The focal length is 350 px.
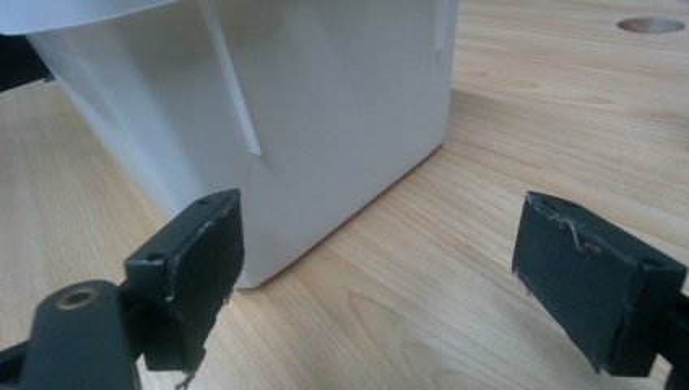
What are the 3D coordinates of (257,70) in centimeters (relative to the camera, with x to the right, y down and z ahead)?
(-2.7, -3.9, 11.0)

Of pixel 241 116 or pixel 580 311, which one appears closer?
pixel 580 311

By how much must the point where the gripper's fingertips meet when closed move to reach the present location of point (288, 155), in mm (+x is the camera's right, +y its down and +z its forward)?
(-30, -21, 22)

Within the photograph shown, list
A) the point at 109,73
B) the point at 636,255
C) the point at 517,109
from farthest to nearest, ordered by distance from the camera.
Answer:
the point at 517,109
the point at 109,73
the point at 636,255

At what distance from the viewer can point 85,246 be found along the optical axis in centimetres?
19.9

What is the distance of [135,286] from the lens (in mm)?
63

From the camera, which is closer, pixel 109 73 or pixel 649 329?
pixel 649 329

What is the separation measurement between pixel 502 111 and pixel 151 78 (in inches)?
8.93

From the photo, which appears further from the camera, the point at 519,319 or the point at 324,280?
the point at 324,280

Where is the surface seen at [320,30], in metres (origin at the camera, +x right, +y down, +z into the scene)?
(-0.008, -0.056, 0.120)

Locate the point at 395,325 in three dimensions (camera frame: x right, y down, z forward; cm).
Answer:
(2.0, 5.2, 13.9)

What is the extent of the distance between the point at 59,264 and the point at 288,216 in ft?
0.465

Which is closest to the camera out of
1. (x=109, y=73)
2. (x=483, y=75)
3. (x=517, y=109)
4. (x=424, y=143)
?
(x=109, y=73)

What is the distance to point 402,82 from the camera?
6.45 inches

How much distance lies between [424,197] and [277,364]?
11.0 centimetres

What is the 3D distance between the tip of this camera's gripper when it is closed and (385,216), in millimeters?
74

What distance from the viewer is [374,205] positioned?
0.633ft

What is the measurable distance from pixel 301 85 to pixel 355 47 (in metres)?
0.028

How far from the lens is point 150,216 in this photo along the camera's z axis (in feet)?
0.692

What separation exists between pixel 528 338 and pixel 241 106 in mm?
129

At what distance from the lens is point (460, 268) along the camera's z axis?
0.155m

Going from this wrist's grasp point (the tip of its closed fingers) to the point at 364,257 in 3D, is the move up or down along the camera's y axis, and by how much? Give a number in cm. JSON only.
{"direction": "down", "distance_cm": 2.3}

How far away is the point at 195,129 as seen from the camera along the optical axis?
105 millimetres

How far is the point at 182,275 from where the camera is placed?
0.066m

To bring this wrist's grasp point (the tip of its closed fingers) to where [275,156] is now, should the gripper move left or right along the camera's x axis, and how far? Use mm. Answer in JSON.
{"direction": "left", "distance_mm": 34}

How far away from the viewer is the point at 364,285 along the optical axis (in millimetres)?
155

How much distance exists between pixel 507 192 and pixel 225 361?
0.157 meters
